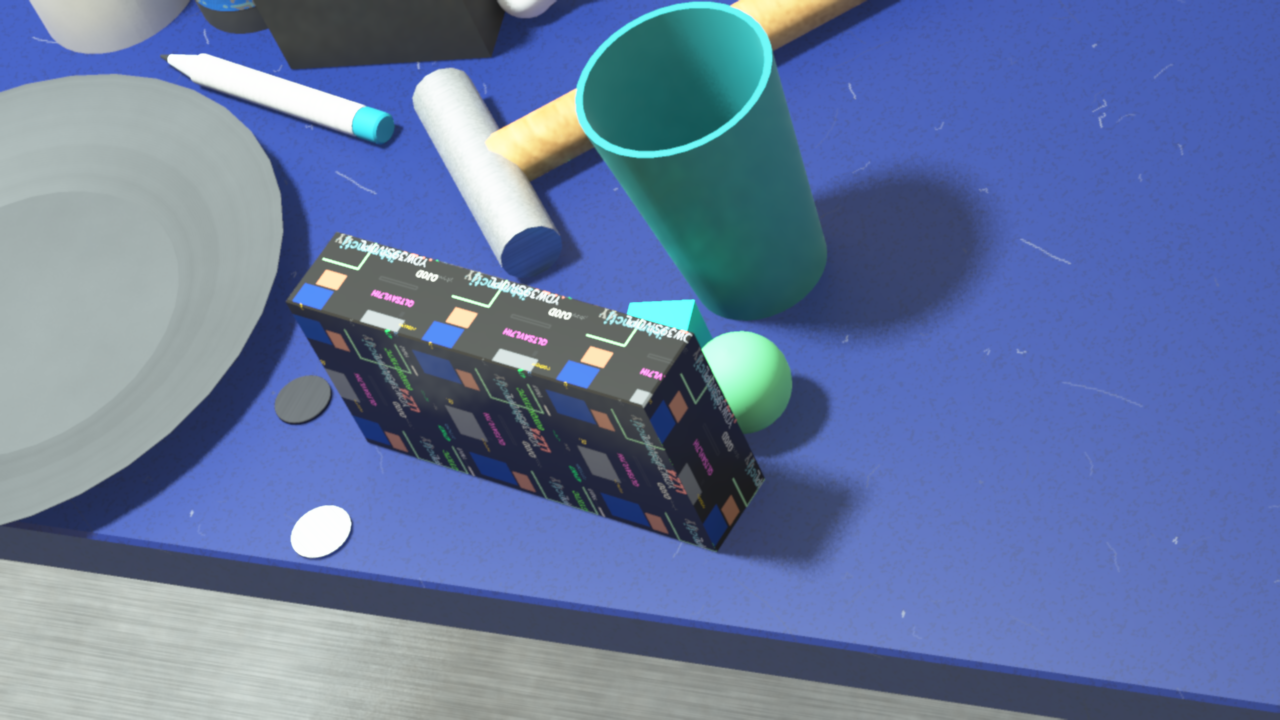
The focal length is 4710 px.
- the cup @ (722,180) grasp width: 0.07 m.
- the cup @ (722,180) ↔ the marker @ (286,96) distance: 0.29 m.
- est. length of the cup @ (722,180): 0.13 m.
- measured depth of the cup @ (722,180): 1.80 m.
